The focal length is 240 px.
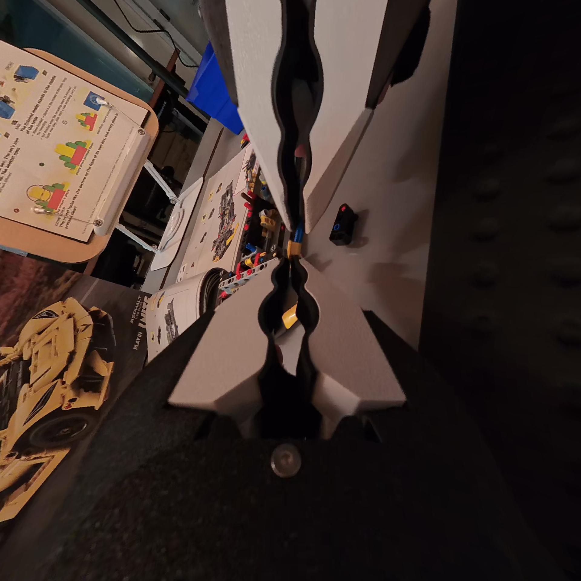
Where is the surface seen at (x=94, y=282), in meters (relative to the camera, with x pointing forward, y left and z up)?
(0.393, 0.315, 0.013)

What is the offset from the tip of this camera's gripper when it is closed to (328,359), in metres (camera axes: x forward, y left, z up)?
(-0.076, -0.012, -0.036)

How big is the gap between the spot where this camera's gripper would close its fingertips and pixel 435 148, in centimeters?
12.8

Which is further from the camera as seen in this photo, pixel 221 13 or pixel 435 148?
pixel 435 148

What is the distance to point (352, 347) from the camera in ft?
0.266

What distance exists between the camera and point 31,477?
0.300 metres

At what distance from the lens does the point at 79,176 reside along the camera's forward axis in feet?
1.370

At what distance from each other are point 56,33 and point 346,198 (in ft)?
17.021

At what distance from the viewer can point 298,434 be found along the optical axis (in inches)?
6.50

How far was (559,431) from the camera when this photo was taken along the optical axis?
76 mm

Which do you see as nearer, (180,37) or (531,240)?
(531,240)

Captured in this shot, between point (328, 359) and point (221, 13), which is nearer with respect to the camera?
point (328, 359)

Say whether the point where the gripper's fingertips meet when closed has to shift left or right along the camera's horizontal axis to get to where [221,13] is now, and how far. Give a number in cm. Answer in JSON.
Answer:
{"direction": "left", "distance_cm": 2.8}

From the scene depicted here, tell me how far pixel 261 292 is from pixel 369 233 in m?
0.111

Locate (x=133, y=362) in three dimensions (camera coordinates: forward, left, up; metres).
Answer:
(0.404, 0.260, -0.119)

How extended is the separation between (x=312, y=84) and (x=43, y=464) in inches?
19.57

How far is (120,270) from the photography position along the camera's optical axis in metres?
1.746

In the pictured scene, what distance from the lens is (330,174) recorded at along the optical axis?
11.5cm

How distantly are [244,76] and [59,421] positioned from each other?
0.454m

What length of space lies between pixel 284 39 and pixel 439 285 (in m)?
0.122

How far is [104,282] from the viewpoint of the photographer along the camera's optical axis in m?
0.402

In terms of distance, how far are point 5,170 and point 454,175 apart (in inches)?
23.90

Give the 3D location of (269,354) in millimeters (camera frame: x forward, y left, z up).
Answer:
(78, 7, -20)

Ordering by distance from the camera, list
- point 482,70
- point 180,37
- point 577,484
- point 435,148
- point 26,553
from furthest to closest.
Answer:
point 180,37 > point 26,553 > point 435,148 > point 482,70 > point 577,484

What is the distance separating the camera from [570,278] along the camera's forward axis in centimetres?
8.6

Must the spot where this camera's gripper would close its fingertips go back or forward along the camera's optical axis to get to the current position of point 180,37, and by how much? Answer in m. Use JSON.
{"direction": "forward", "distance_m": 3.741}

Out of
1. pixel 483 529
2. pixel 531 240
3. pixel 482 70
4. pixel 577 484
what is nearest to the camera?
pixel 483 529
